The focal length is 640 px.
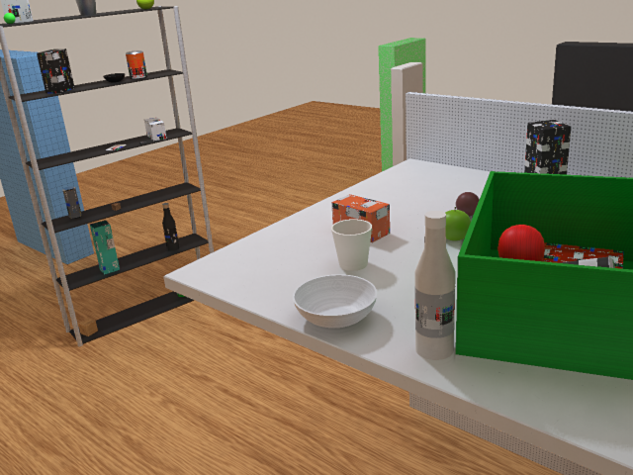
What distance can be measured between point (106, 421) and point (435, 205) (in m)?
1.538

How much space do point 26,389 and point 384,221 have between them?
189.0 cm

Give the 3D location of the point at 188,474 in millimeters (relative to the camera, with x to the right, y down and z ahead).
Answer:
(-420, 777, 2103)

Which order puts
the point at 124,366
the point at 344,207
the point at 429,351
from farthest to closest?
1. the point at 124,366
2. the point at 344,207
3. the point at 429,351

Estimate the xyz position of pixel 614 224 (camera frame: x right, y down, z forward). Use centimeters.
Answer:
(56.9, -2.5, 122.3)

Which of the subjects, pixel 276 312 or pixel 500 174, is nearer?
pixel 276 312

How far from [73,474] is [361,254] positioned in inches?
57.39

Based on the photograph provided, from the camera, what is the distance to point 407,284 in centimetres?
122.3

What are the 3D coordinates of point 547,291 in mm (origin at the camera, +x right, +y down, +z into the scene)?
(327, 76, 908)

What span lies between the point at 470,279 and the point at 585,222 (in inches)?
16.86

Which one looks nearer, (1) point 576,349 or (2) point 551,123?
(1) point 576,349

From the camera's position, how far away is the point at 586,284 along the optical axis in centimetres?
88.5

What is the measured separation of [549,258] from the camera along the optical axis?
1.183 metres

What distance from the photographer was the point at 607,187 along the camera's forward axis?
1.201 meters

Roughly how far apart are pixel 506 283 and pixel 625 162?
0.818 metres

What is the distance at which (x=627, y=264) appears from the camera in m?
1.230

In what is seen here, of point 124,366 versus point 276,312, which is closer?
point 276,312

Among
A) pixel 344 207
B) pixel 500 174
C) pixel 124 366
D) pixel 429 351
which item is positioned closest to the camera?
pixel 429 351

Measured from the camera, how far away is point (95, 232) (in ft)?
9.209

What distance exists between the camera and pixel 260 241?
1456mm

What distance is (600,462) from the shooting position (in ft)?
2.599

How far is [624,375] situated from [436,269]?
30.6cm

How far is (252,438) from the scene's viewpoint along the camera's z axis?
7.346 feet
